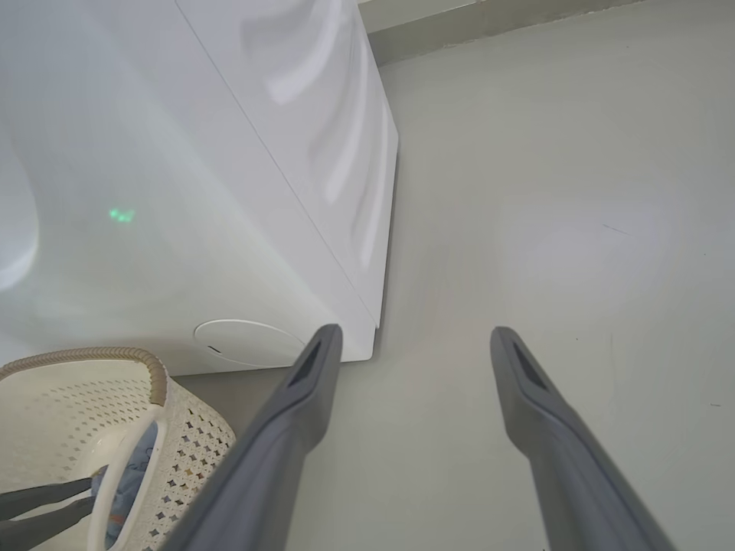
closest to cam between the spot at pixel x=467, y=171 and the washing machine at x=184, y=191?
I'd say the washing machine at x=184, y=191.

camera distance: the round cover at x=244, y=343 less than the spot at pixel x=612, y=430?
nope

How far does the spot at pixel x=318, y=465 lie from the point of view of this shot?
14.2 in, roughly.

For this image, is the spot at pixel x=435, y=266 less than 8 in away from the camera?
nope

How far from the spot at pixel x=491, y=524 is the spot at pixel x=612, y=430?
approx 4.8 in

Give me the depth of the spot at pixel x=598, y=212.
Depth: 16.1 in.

